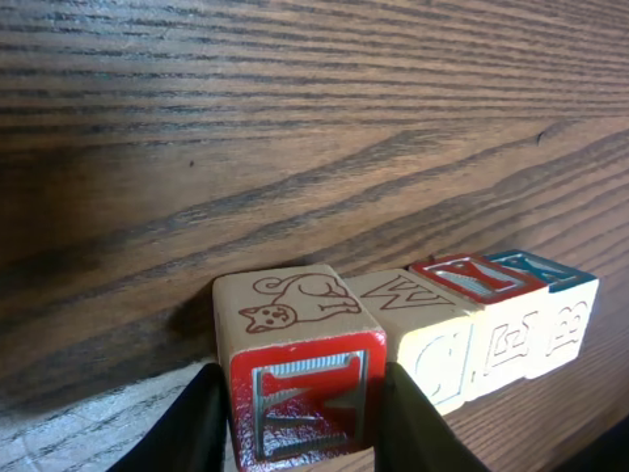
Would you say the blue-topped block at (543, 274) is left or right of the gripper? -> Right.
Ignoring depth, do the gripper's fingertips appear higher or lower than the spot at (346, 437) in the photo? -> Higher.
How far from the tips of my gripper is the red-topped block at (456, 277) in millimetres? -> 63mm.
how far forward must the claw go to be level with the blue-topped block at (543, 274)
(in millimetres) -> 49mm.
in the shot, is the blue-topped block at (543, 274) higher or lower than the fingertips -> Higher.
